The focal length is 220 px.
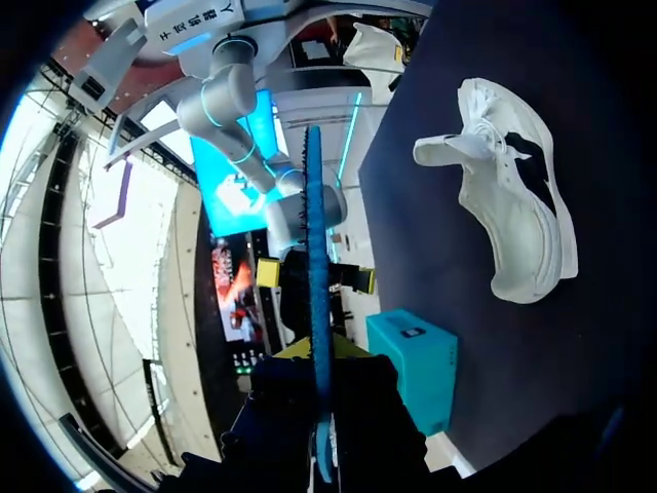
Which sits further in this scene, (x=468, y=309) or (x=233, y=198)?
(x=233, y=198)

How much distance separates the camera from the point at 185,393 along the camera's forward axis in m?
3.730

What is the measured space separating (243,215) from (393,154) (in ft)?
4.168

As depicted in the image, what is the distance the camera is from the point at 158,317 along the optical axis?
4036 mm

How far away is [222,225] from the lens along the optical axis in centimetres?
155.6

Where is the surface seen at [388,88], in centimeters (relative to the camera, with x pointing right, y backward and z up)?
(42.6, -114.2, 112.0)

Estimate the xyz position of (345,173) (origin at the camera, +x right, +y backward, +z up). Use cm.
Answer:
(42.9, -470.8, 178.7)

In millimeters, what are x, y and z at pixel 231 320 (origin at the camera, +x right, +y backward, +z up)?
(-2690, -5522, -1959)

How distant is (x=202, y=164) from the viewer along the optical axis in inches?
51.90

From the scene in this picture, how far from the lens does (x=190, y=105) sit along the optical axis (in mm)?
324

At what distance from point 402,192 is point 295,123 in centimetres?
357.6

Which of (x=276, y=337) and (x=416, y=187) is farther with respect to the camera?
(x=276, y=337)

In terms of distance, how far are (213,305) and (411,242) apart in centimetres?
608.0

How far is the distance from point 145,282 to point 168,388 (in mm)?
2664

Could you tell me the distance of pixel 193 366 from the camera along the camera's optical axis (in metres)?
4.070

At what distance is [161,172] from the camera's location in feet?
12.898

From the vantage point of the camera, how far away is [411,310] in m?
0.649

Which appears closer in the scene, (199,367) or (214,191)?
(214,191)

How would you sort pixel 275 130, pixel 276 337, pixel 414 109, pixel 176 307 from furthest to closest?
pixel 276 337 → pixel 176 307 → pixel 275 130 → pixel 414 109

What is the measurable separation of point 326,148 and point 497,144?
4544 millimetres

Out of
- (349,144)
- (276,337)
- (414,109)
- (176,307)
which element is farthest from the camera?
(276,337)

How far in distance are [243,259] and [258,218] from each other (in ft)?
14.966

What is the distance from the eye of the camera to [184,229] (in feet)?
16.225
